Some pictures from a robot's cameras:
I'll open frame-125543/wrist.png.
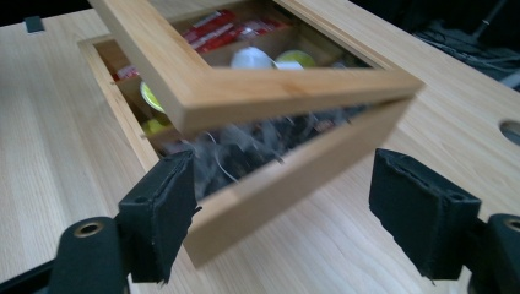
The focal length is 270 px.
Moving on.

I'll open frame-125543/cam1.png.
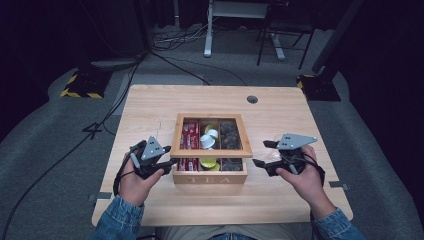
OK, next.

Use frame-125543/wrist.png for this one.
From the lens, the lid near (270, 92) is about 13.6 cm away.
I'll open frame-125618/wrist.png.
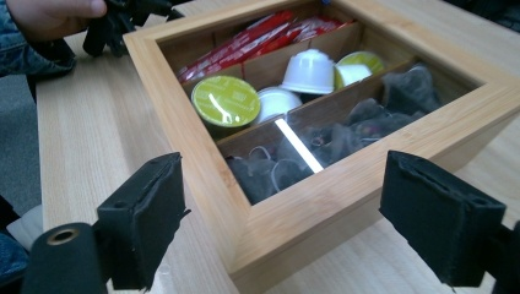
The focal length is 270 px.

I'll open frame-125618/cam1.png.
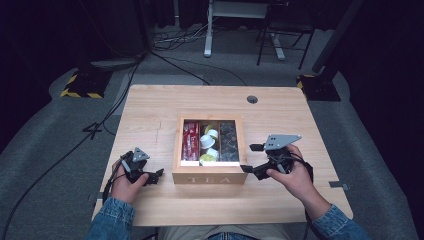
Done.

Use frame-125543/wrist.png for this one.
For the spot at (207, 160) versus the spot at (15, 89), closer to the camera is the spot at (207, 160).
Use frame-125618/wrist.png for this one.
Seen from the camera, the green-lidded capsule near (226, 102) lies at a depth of 20.4 cm.
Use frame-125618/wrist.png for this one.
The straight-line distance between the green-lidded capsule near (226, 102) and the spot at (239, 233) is 10.8 cm.
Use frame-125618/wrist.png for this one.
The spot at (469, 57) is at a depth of 20.9 cm.
